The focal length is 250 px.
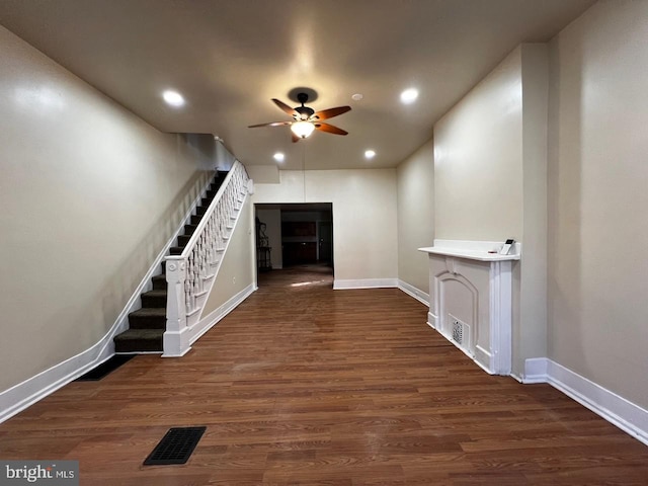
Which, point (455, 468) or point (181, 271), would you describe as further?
point (181, 271)

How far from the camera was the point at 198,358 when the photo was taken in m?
2.57

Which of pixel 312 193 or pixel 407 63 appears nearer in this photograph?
pixel 407 63

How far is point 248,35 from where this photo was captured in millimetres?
1848

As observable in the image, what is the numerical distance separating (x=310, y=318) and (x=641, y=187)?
346cm

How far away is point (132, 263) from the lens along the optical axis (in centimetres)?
303

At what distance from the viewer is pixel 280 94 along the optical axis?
8.55 feet

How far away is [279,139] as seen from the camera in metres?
3.89

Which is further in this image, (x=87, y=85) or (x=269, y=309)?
(x=269, y=309)

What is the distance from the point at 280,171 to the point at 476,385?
516 cm

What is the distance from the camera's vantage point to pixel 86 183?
2.40m

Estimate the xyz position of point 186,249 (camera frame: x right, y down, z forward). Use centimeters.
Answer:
(-159, 8, 288)

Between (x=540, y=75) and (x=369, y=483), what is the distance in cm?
303

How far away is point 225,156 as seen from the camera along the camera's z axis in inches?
245

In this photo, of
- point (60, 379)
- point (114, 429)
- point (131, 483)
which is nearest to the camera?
point (131, 483)

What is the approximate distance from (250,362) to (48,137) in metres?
2.63

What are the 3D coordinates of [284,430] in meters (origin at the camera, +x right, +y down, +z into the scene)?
(-0.25, 1.19, 1.57)

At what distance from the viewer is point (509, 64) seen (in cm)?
208

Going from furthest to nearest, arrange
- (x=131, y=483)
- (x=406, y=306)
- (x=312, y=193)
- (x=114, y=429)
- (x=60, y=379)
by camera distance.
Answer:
(x=312, y=193)
(x=406, y=306)
(x=60, y=379)
(x=114, y=429)
(x=131, y=483)

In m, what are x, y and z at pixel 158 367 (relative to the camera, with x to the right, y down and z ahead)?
(-1.62, 1.21, 2.42)

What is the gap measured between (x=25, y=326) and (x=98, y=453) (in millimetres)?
1213

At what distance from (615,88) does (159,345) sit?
437 centimetres

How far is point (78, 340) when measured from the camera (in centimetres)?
231
